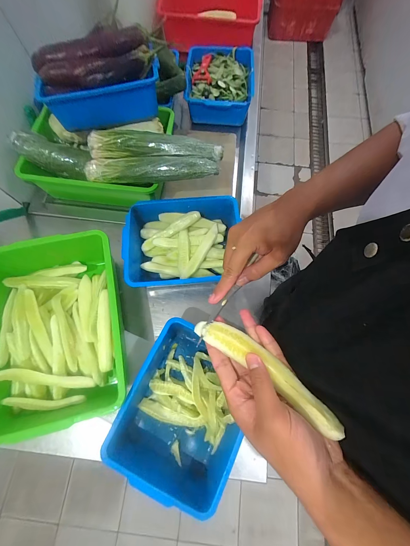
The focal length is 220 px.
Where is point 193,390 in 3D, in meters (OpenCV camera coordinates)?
(-0.027, 0.270, 0.512)

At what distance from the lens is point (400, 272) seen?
184 mm

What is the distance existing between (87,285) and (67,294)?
5.4 cm

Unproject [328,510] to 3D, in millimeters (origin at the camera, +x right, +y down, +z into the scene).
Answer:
(111, 214, 201)

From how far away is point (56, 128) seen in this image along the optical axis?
627 millimetres

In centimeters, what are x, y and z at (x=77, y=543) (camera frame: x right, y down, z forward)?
(-64.1, 136.6, 112.5)

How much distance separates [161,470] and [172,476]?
23 millimetres

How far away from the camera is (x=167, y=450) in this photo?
495mm

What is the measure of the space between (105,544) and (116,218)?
1631 millimetres

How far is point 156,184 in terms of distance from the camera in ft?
1.94

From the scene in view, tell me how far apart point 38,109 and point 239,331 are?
0.91 m

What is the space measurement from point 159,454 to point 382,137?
2.384ft

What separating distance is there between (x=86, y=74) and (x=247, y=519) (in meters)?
1.96

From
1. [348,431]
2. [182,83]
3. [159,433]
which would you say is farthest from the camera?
[182,83]

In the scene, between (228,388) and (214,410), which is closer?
(228,388)

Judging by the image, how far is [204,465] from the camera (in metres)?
0.48

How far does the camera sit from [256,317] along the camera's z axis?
601 mm

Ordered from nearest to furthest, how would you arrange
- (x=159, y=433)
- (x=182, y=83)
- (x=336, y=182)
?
(x=336, y=182) < (x=159, y=433) < (x=182, y=83)

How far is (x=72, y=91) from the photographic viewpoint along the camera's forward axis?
1.665 ft

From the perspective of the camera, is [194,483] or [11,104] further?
[11,104]

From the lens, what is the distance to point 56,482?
1.19m

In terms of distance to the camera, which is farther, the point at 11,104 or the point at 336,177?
the point at 11,104

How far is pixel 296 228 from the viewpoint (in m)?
0.31
